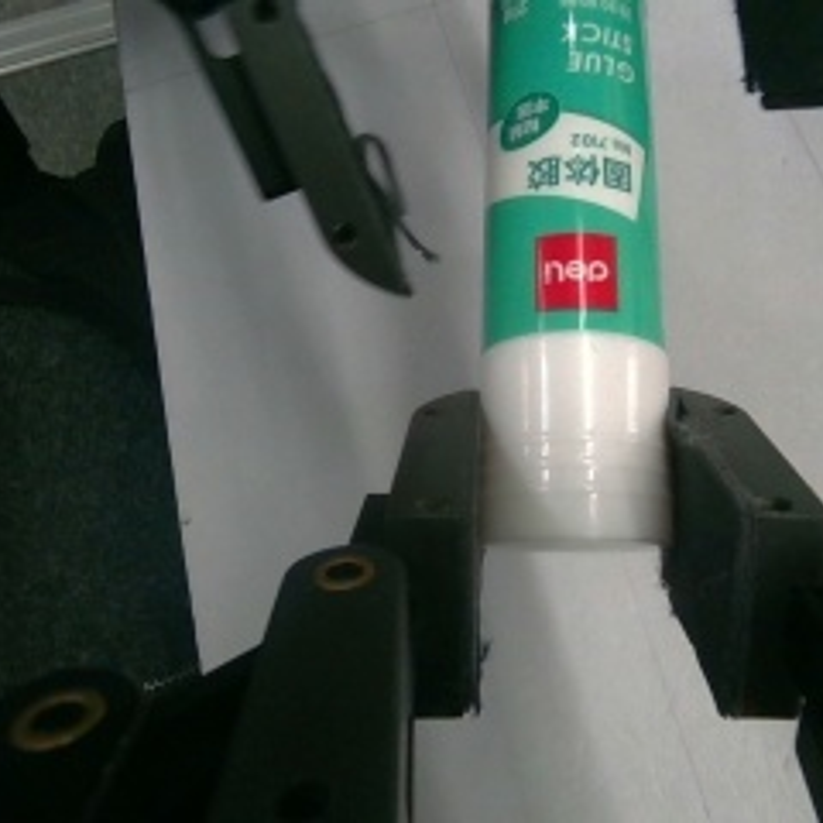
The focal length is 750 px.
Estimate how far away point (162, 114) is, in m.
0.24
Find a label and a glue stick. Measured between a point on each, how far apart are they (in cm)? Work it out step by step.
Label: pixel (570, 142), depth ≈ 8.5 cm
Glue stick: pixel (574, 365), depth ≈ 7.9 cm
Gap across the image ≈ 2.6 cm
Depth gap = 8.5 − 7.9 = 0.6 cm
Total distance = √(gap across the image² + depth gap²) = √(2.6² + 0.6²) = 2.7 cm
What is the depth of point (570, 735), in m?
0.18
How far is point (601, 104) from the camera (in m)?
0.09
